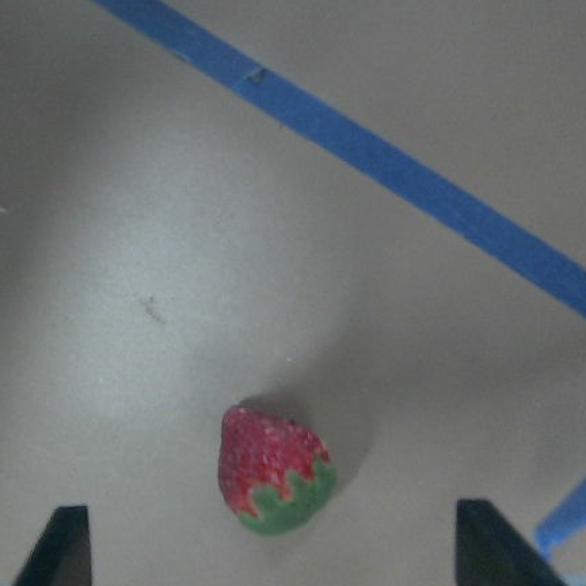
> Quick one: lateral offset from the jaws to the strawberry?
right: 2 mm
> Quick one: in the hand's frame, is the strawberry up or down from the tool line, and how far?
up: 12 mm
